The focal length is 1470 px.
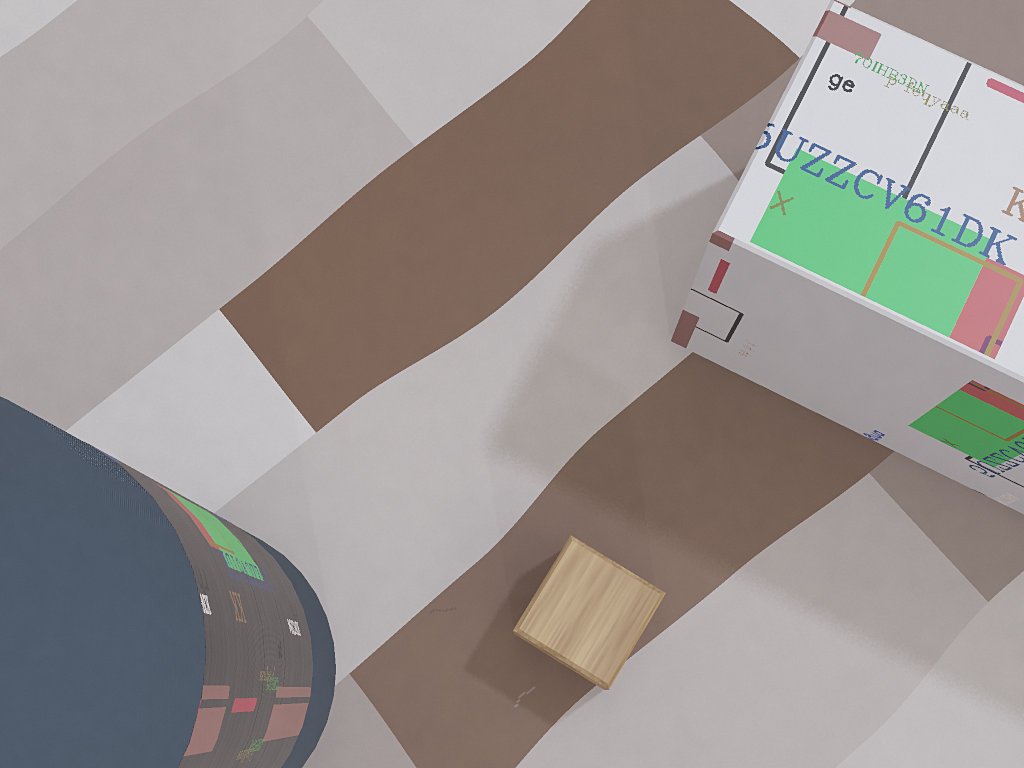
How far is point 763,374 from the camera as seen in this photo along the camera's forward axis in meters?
0.372

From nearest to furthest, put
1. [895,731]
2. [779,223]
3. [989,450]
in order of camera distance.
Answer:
[779,223] < [989,450] < [895,731]

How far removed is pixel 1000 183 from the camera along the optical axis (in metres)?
0.295

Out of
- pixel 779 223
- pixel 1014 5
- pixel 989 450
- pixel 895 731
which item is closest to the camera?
pixel 779 223

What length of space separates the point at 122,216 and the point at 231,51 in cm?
5.5

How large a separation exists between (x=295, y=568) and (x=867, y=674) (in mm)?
146

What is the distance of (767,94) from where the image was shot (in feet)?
1.313

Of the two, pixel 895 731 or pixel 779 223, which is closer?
pixel 779 223

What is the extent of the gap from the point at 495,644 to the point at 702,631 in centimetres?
5.2

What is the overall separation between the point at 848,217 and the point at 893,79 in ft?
0.102

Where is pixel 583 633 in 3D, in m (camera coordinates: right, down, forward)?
(0.017, 0.059, 0.346)

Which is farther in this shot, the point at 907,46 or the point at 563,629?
the point at 563,629

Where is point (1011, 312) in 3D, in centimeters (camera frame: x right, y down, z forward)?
(9.8, -1.4, 29.0)

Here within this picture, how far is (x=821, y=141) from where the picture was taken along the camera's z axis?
11.72 inches

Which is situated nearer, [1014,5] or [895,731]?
[895,731]

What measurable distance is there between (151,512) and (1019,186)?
0.599 feet

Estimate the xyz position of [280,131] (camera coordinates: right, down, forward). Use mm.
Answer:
(-63, -69, 400)

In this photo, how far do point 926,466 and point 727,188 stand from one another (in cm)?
9.0

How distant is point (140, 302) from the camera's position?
39.1 centimetres

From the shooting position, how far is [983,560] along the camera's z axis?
374 millimetres

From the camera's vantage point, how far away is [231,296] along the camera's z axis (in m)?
0.391

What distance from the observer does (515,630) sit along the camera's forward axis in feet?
1.138

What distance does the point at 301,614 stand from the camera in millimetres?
329
